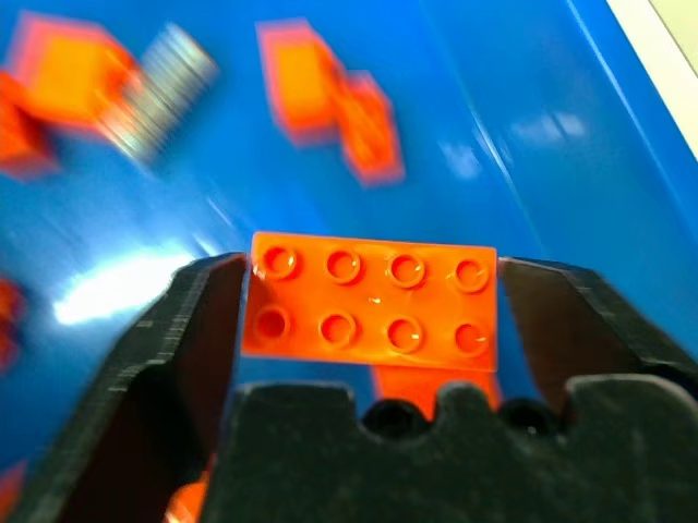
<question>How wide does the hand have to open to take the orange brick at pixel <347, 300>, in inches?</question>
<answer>Around 1.1 in across.</answer>
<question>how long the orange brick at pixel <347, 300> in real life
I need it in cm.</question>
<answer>5.6 cm.</answer>
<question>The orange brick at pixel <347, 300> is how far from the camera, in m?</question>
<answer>Looks like 0.097 m.</answer>
